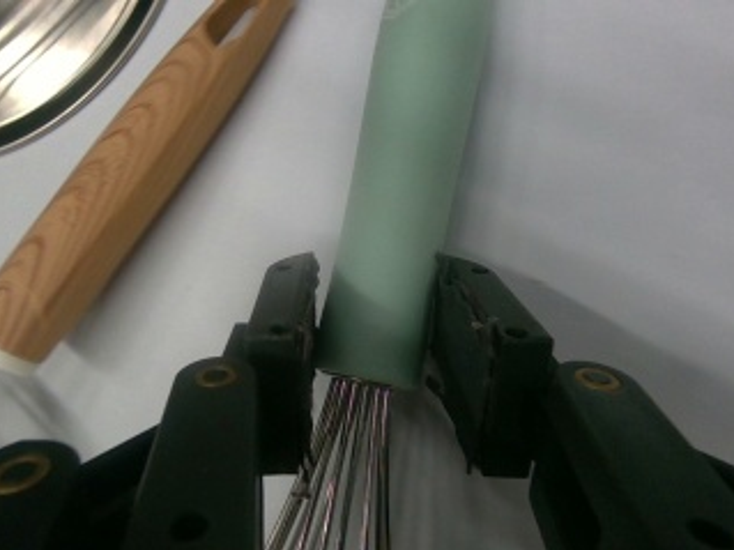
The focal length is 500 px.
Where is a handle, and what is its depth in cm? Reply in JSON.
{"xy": [60, 265], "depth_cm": 11.8}
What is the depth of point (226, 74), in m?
0.132
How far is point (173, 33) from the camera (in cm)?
15.5
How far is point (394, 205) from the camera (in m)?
0.091
